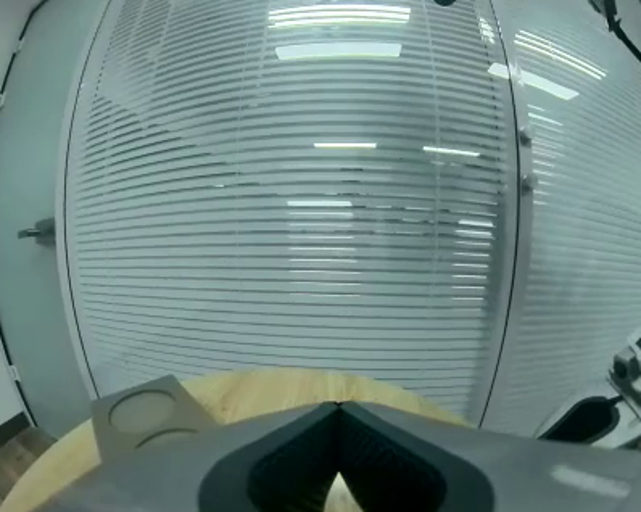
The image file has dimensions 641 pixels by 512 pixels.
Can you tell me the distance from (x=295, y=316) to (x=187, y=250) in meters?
0.258

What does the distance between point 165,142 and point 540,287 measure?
2.781ft

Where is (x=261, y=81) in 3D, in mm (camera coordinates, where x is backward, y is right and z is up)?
(-425, -117, 347)

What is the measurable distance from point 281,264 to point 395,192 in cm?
24.5

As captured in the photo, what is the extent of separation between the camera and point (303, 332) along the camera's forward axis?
453 mm

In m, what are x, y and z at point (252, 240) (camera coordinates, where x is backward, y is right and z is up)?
(-0.450, -0.129, 0.030)

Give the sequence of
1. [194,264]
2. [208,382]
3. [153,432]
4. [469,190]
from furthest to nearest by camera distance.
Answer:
1. [194,264]
2. [469,190]
3. [208,382]
4. [153,432]

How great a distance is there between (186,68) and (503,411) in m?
1.085

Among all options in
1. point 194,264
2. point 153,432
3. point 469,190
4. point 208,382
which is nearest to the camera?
point 153,432

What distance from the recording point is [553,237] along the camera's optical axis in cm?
38.7

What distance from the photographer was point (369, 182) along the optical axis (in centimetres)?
42.0

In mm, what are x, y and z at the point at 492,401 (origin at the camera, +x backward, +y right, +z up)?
(-432, 399, -333)

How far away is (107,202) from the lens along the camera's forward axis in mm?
472

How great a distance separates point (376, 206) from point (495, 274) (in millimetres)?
268

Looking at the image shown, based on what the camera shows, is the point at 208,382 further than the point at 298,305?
No

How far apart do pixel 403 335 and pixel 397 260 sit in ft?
0.484

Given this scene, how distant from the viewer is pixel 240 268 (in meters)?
0.456

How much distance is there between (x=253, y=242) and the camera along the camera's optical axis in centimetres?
45.0

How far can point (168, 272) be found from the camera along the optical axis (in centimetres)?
47.2

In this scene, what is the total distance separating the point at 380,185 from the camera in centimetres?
41.9

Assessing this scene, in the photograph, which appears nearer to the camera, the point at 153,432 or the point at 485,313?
the point at 153,432

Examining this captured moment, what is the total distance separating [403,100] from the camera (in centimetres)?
39.9
